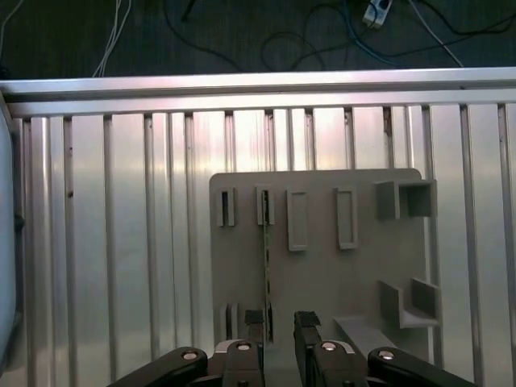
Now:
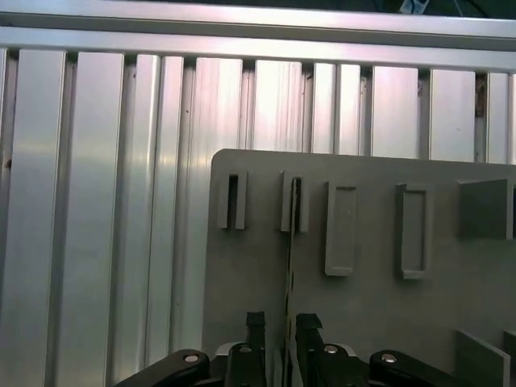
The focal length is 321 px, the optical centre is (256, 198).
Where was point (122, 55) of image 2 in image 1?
[142, 114]
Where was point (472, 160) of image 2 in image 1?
[384, 165]
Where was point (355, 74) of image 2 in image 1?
[301, 114]
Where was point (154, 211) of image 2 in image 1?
[173, 218]
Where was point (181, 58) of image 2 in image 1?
[182, 113]
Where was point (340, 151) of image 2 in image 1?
[295, 167]
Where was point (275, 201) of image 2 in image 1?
[253, 205]
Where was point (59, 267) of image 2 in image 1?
[111, 261]
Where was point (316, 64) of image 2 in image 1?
[274, 110]
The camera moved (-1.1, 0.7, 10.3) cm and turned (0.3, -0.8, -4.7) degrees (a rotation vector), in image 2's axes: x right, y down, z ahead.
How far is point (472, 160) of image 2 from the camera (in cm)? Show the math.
Match in image 1: (384, 165)
Lens distortion: small
Corrected for the turn = (384, 165) rotated by (-0.3, 0.8, 4.7) degrees = (391, 177)
Shift in x = 391 - 472 = -81 px
Pixels from centre = 391 - 256 = 135 px
Depth = (focal length * move right - pixels from centre * move ahead) / shift = (321 * (-1.1) - 135 * 10.3) / (-81) = (-353.1 - 1390.5) / (-81) = -1743.6 / (-81) = 21.5 cm
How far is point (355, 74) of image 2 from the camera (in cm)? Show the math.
Match in image 1: (301, 114)
Lens distortion: small
Corrected for the turn = (301, 114) rotated by (-0.3, 0.8, 4.7) degrees = (312, 120)
Shift in y = 120 - 74 = 46 px
Pixels from centre = 120 - 198 = -78 px
Depth = (focal length * move down - pixels from centre * move ahead) / shift = (321 * 0.7 - (-78) * 10.3) / 46 = (224.7 - (-803.4)) / 46 = 1028.1 / 46 = 22.3 cm
